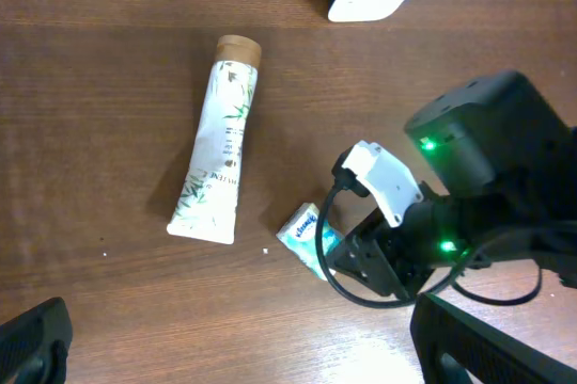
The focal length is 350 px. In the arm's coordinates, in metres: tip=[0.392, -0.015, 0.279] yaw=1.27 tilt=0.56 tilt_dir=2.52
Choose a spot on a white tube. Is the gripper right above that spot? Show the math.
White tube: at (203, 220)
Where the gripper would land: (190, 242)
Gap right in the image ≈ 0.011 m
Gap up in the image ≈ 0.024 m
Image right, in the arm's axes = (cos(yaw), sin(yaw)) = (cos(1.27), sin(1.27)) = (0.296, 0.955)
Image up, in the arm's axes = (-sin(yaw), cos(yaw)) = (-0.955, 0.296)
Move = gap right * image right + gap up * image up = 0.011 * (0.296, 0.955) + 0.024 * (-0.955, 0.296) = (-0.020, 0.018) m
New position = tip + move = (0.392, -0.015) + (-0.020, 0.018) = (0.372, 0.003) m
Length of the move = sqrt((-0.020)^2 + 0.018^2) = 0.027 m
Lined up (within 0.02 m)? 0.027 >= 0.02, so no
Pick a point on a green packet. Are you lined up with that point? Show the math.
Green packet: at (296, 235)
Where the gripper would land: (190, 242)
Gap right in the image ≈ 0.111 m
Gap up in the image ≈ 0.009 m
Image right, in the arm's axes = (cos(yaw), sin(yaw)) = (cos(1.27), sin(1.27)) = (0.296, 0.955)
Image up, in the arm's axes = (-sin(yaw), cos(yaw)) = (-0.955, 0.296)
Move = gap right * image right + gap up * image up = 0.111 * (0.296, 0.955) + 0.009 * (-0.955, 0.296) = (0.024, 0.109) m
New position = tip + move = (0.392, -0.015) + (0.024, 0.109) = (0.416, 0.094) m
Length of the move = sqrt(0.024^2 + 0.109^2) = 0.112 m
Lined up (within 0.02 m)? 0.112 >= 0.02, so no
